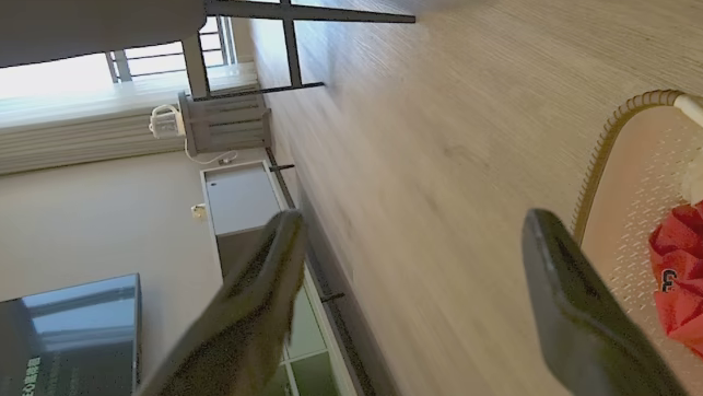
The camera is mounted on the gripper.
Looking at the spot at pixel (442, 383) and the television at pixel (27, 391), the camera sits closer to the spot at pixel (442, 383).
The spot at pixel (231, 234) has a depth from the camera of 8.0 ft.
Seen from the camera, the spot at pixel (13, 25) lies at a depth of 2.7 ft.
